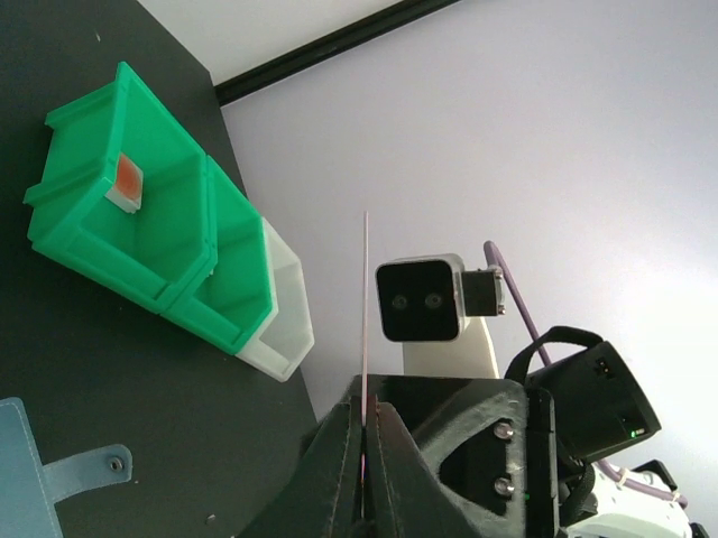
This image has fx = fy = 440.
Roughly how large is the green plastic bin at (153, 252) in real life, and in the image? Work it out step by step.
True size: about 18.5 cm
Opposite edges: (47, 118), (196, 288)
Apparent size = sqrt((196 - 47)^2 + (288 - 118)^2) = 226 px
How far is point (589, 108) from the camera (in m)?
0.752
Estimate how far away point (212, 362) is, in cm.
48.7
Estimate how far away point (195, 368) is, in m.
0.454
